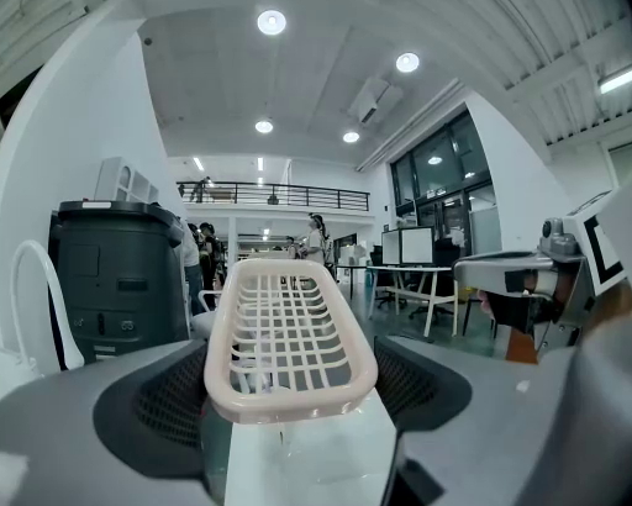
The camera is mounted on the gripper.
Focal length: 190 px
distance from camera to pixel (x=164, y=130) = 406 centimetres.
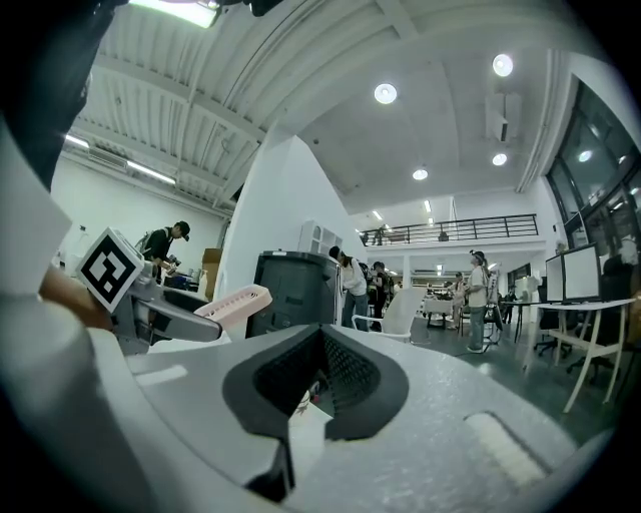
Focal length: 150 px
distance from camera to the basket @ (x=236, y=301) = 23 centimetres.
